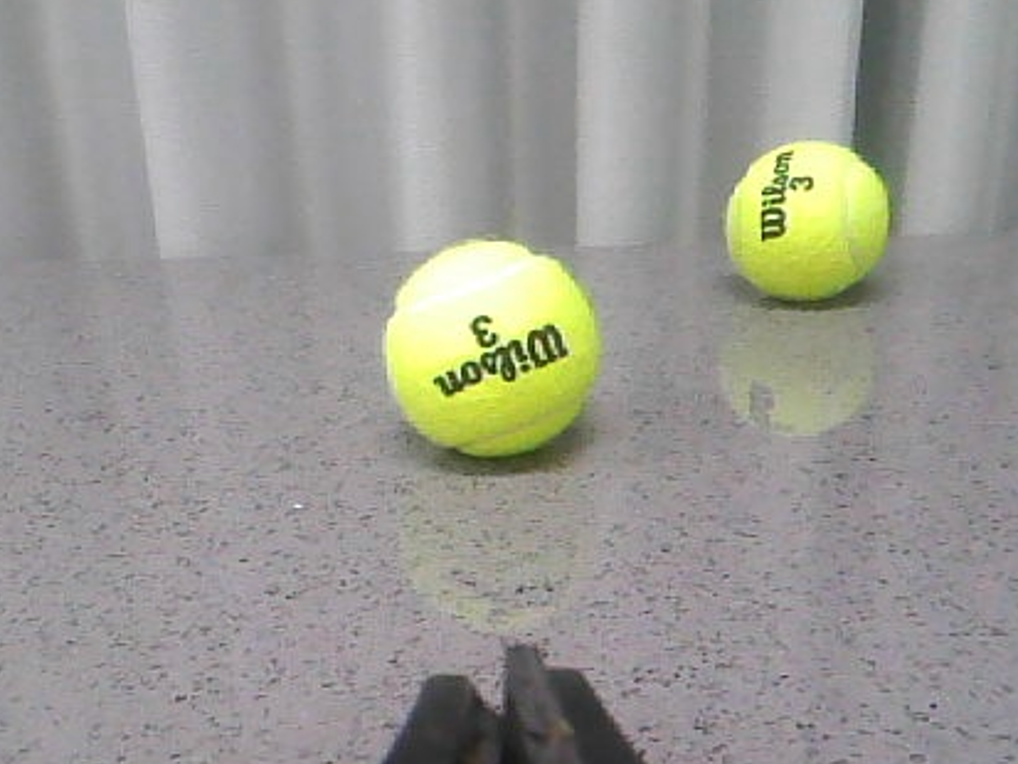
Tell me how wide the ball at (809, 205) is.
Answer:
6.7 cm
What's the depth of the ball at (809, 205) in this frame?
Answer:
50.0 cm
